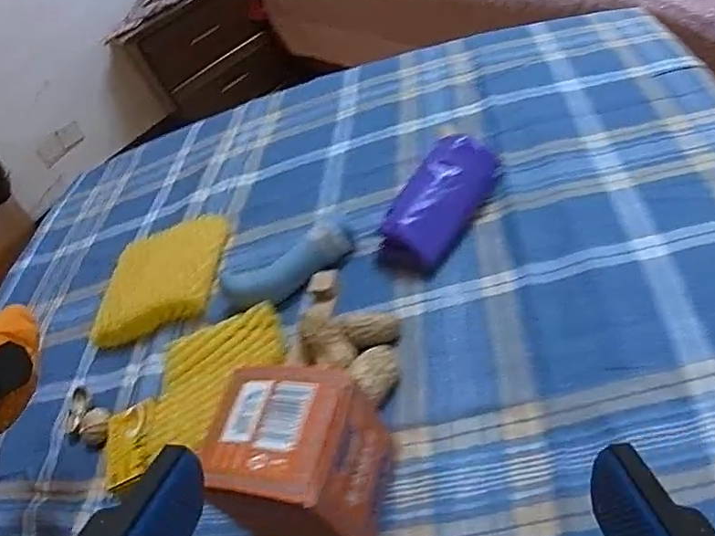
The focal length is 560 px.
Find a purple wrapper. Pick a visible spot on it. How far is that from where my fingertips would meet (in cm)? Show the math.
Where the fingertips would meet: at (399, 455), depth: about 12.9 cm
Purple wrapper: at (430, 212), depth: about 25.0 cm
Ahead = object depth - fingertip depth = 25.0 - 12.9 = 12.1 cm
Right of the fingertips: about 1.5 cm
Down from the fingertips: about -7.6 cm
Total distance = sqrt(ahead^2 + right^2 + down^2) = sqrt(12.1^2 + 1.5^2 + (-7.6)^2) = 14.4 cm
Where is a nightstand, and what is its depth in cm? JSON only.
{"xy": [212, 59], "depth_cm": 157.7}
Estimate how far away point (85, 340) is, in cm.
31.2
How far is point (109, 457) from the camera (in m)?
0.215
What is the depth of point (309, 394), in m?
0.159
